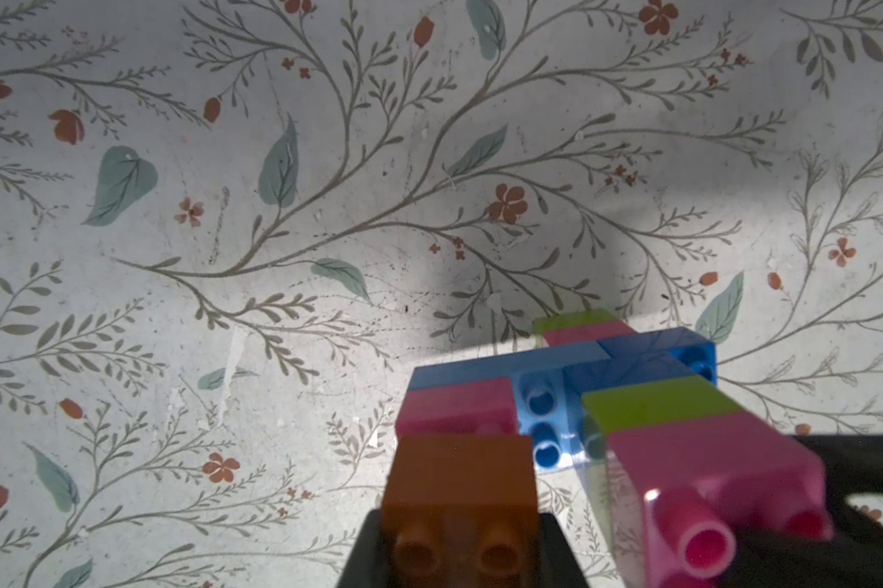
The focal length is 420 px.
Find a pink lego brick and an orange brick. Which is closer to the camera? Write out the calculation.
Pink lego brick: at (470, 407), depth ~ 11.1 cm
Orange brick: at (462, 501), depth ~ 8.3 cm
Compare the depths: 8.3 < 11.1
Answer: orange brick
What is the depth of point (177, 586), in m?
0.190
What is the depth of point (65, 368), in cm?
17.0
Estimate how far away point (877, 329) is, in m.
0.198
